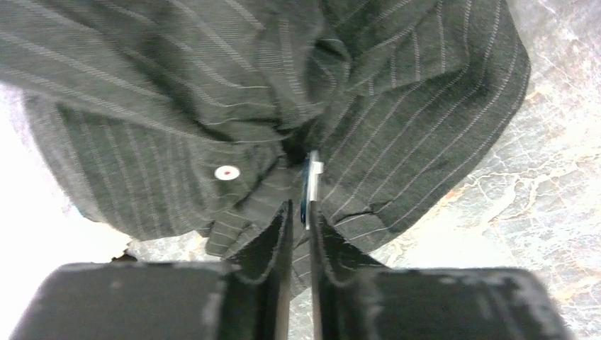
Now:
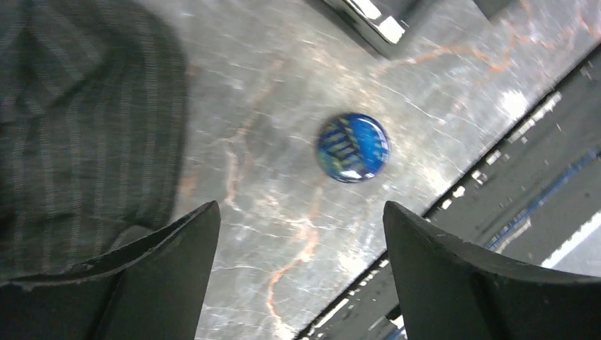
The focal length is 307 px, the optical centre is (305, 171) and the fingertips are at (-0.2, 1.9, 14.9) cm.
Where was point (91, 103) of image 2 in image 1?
[415, 102]
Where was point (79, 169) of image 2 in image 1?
[366, 149]
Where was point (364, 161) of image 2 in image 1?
out of view
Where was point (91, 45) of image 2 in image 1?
[446, 56]
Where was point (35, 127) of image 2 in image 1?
[360, 103]
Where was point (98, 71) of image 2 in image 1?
[434, 78]
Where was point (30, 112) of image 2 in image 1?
[367, 91]
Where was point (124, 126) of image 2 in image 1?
[423, 136]
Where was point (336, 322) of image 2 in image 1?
out of view
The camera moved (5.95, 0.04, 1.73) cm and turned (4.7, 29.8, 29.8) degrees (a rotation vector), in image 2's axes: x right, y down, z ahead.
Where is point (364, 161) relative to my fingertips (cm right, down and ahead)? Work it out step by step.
Same point in image 1: out of view, so can't triangulate
Estimated depth ≈ 18.6 cm
Right of the camera = (x - centre x) * depth / focal length = (364 - 305) * 18.6 / 307 = 3.6 cm
Down from the camera = (y - centre y) * depth / focal length = (161 - 171) * 18.6 / 307 = -0.6 cm
From the fingertips = (right, down, depth) - fingertips = (3.6, -0.6, 18.6) - (-0.2, 1.9, 14.9) = (3.8, -2.5, 3.7) cm
Is that point where the fingertips would close? no
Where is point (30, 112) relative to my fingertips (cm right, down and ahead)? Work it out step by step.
Same point in image 1: (367, 91)
Lens distortion: small
Corrected for the turn = (367, 91) rotated by (-4.7, -29.8, -29.8) degrees = (166, 134)
Parallax in x = 166 - 30 = 136 px
Pixels from centre = 166 - 305 = -139 px
Depth = (focal length * move right - pixels from centre * move ahead) / parallax = (307 * 5.95 - (-139) * 1.73) / 136 = (1826.65 - (-240.47)) / 136 = 2067.12 / 136 = 15.2 cm
Right of the camera ≈ -13.8 cm
Down from the camera ≈ -2.9 cm
From the fingertips = (right, down, depth) - fingertips = (-13.8, -2.9, 15.2) - (-0.2, 1.9, 14.9) = (-13.6, -4.8, 0.3) cm
Is that point where the fingertips would close? no
